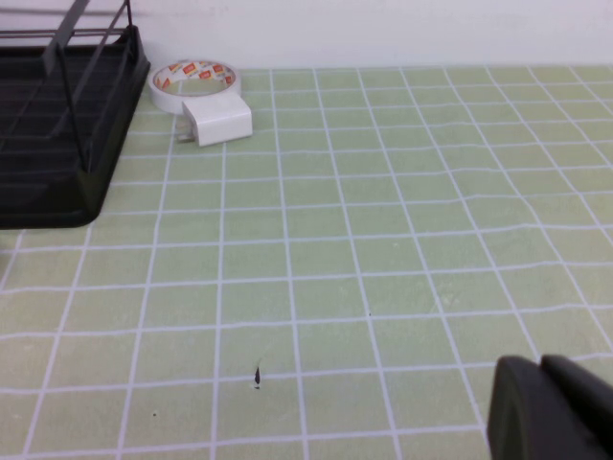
depth from camera for the surface at 189,440
Answer:
I'd estimate 0.319 m.
Assess if the surface at 300,80 is at a larger distance from the camera than the surface at 578,340. Return a boolean.
Answer:
true
How far away from the viewer does the surface at 21,177 sit?
Answer:
Close to 0.438 m.
